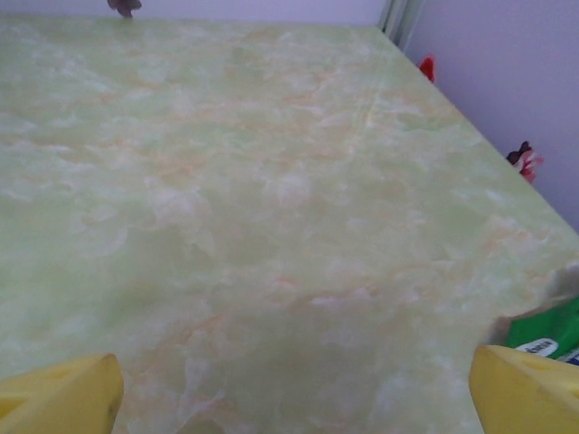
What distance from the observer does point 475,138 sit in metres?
0.34

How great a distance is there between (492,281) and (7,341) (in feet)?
0.86

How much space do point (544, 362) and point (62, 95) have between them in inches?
13.36

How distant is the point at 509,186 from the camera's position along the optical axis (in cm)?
30.2

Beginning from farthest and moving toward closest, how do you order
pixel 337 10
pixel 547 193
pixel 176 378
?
pixel 337 10 > pixel 547 193 > pixel 176 378

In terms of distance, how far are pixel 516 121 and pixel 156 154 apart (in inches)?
12.58

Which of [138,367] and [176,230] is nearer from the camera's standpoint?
[138,367]

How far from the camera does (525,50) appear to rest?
1.101ft

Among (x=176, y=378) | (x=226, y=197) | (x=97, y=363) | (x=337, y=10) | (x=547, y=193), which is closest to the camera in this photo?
(x=97, y=363)

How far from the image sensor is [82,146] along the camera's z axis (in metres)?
0.26

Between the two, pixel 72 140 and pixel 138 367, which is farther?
pixel 72 140

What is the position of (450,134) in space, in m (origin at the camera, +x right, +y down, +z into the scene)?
(0.145, -0.075, 0.342)

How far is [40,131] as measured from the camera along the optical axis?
0.862ft

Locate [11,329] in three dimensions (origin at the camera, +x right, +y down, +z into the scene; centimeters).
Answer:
(-12.7, 5.1, 17.1)

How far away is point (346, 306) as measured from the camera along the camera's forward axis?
0.677ft

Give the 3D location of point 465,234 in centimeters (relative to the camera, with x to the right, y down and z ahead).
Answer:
(12.0, 1.2, 25.8)

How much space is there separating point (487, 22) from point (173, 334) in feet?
1.31

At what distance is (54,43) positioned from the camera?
0.34m

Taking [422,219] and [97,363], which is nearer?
[97,363]

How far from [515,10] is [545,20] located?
35 millimetres

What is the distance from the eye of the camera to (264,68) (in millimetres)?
369

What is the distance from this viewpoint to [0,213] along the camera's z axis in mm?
213

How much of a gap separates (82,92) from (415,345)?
0.991ft
